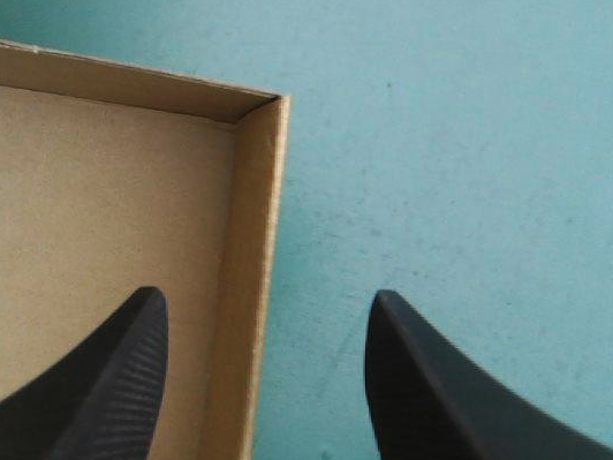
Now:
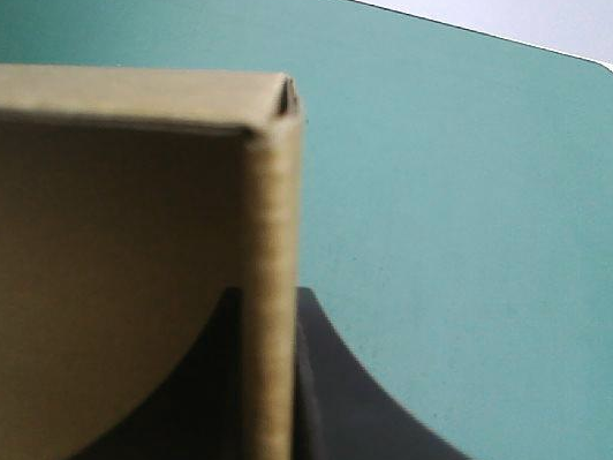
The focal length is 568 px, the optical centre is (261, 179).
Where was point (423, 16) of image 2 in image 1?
out of view
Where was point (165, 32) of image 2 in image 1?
out of view
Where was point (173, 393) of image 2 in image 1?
on the gripper
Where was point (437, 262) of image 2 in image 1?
out of view
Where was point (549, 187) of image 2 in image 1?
out of view
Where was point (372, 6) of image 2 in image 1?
out of view
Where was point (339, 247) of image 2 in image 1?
[537, 196]
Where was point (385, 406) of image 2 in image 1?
on the gripper
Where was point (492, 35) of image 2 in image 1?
out of view
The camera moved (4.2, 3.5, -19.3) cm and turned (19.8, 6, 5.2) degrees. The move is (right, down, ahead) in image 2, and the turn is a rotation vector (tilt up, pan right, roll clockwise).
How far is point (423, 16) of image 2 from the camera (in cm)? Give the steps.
In image 1: out of view, so can't triangulate
Estimated depth ≈ 55.5 cm
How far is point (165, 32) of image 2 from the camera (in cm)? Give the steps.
In image 1: out of view, so can't triangulate
Estimated depth ≈ 50.1 cm
